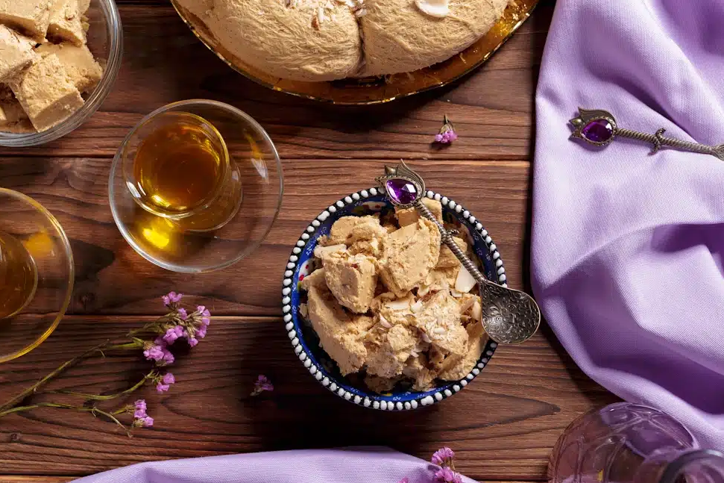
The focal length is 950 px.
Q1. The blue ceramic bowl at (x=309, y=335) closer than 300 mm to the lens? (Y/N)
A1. N.

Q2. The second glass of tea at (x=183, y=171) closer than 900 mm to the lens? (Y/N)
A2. Y.

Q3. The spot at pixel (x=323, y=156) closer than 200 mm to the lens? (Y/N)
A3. N.

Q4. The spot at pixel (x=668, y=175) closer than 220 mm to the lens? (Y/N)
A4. N.

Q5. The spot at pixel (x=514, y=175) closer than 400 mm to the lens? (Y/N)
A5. N.

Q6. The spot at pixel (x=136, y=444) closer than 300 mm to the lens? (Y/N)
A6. N.

